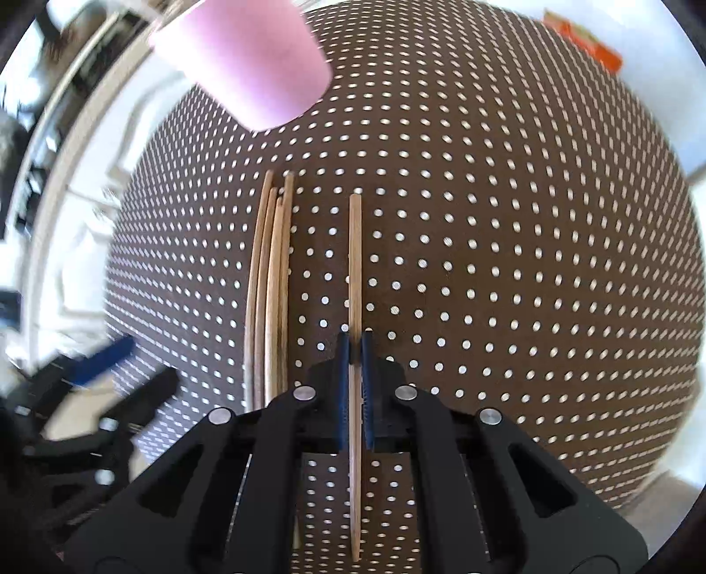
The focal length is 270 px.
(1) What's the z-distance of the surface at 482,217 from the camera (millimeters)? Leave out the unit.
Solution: 136
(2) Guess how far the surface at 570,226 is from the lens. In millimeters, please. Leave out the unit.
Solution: 120
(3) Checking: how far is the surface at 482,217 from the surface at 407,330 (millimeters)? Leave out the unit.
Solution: 74
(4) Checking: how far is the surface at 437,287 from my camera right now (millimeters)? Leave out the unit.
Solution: 139
